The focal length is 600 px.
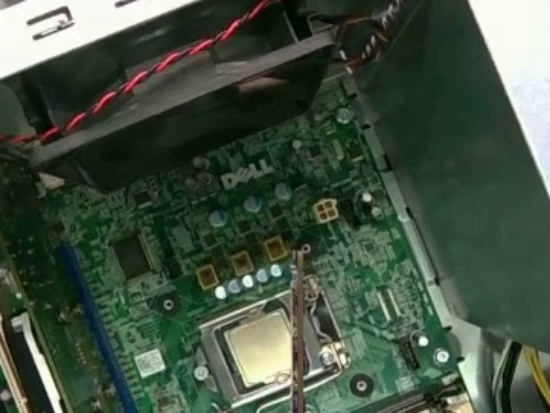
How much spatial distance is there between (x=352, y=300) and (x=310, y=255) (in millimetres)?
32

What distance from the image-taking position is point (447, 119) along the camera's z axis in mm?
219

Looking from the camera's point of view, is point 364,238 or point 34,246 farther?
point 364,238

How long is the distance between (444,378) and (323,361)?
0.204ft

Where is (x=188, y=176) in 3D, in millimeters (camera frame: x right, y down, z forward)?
(-44, -15, 306)

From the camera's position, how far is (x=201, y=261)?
0.997 ft

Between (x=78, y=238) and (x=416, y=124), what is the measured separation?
173mm

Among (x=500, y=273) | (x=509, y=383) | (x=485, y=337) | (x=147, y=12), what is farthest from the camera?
(x=485, y=337)

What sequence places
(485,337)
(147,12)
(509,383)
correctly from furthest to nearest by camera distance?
(485,337) → (509,383) → (147,12)

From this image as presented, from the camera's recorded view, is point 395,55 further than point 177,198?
No

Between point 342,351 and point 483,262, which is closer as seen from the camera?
point 483,262

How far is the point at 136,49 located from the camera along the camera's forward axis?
165 mm

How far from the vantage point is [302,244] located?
306mm

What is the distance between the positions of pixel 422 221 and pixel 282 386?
108 mm

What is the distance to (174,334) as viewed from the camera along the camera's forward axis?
30.1cm

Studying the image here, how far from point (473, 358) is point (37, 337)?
0.217 metres

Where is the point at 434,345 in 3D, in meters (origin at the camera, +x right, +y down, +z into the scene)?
(0.082, 0.071, 0.306)

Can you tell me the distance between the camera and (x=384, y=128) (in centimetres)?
30.2

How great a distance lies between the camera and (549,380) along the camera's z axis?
31.6 centimetres

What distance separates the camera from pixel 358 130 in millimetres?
312

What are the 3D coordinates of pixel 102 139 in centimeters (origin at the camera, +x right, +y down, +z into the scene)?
(-4.7, -1.8, 16.6)

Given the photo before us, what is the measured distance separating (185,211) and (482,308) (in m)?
0.149

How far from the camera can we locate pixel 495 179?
0.198 m
